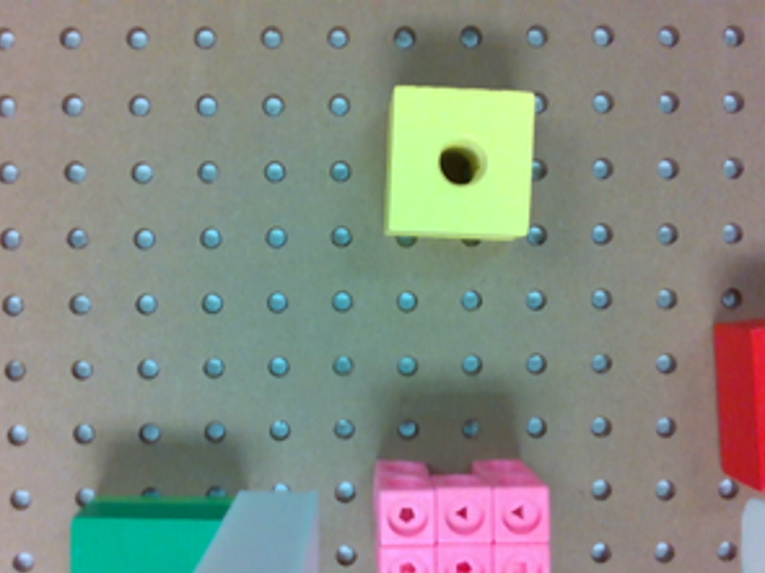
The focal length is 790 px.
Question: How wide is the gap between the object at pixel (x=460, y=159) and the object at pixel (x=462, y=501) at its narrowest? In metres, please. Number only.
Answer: 0.084

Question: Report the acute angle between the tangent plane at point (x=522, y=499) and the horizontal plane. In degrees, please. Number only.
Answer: 12

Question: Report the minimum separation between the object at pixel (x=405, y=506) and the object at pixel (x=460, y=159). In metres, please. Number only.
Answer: 0.085

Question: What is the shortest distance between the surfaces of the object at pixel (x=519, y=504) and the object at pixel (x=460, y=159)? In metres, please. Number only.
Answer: 0.084

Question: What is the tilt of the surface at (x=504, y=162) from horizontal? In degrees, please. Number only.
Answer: 2

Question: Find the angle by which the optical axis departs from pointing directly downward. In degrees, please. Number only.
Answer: 3

